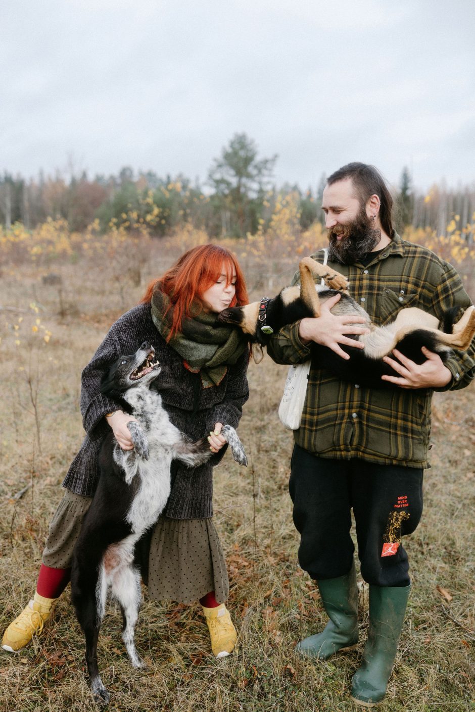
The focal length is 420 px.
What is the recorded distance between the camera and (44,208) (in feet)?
136

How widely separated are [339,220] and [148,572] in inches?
80.3

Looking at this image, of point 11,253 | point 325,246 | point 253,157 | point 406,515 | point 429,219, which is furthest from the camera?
point 253,157

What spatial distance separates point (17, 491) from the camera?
3709 mm

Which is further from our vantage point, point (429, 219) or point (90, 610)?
point (429, 219)

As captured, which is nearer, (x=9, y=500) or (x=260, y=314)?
(x=260, y=314)

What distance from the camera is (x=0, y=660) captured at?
7.04ft

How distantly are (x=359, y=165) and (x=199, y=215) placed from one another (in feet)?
46.4

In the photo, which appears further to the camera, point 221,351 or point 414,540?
point 414,540

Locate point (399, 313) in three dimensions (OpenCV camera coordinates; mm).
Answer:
(743, -196, 1938)

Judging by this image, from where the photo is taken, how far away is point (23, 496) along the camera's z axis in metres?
3.60

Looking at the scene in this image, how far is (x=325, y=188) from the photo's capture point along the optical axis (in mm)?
2020

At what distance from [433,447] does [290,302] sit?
3.72 metres

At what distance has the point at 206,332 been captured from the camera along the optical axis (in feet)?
6.86

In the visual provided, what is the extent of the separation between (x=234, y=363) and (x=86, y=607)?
136cm

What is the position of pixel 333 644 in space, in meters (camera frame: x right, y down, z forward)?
(0.52, 1.55, 2.28)

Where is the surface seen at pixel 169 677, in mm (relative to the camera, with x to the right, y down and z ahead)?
(-349, 1638, 2152)

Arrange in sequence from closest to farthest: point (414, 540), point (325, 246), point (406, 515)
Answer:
point (406, 515) → point (414, 540) → point (325, 246)

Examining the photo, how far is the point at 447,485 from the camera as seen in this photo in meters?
4.18

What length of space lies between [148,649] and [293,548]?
1254mm

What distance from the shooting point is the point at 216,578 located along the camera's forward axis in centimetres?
229

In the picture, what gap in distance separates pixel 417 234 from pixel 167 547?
1380 cm

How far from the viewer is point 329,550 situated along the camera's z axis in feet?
6.97
